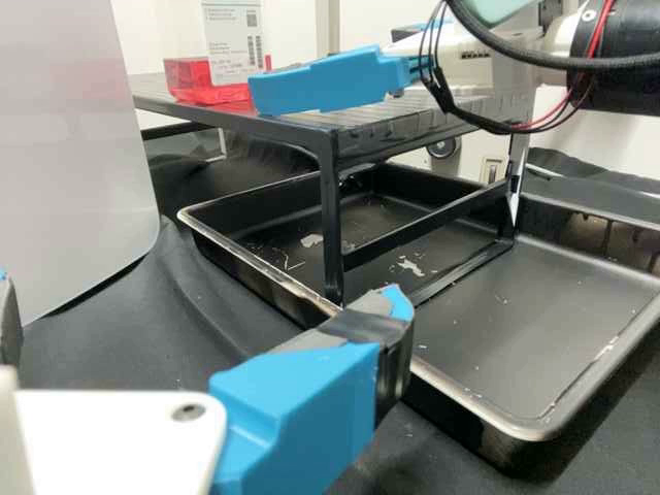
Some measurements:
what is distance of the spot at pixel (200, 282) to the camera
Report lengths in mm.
384 millimetres.
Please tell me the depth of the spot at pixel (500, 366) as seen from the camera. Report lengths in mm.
Maybe 308 millimetres.
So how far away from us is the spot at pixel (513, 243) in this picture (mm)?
The depth is 462 millimetres.
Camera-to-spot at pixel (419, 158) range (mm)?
Around 649 millimetres.
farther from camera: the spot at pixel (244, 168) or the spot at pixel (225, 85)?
the spot at pixel (244, 168)
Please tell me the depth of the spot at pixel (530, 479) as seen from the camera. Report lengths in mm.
The depth is 232 millimetres.
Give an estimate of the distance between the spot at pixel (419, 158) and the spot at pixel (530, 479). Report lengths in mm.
483 millimetres
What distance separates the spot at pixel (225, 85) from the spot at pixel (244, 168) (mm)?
My estimate is 414 millimetres.
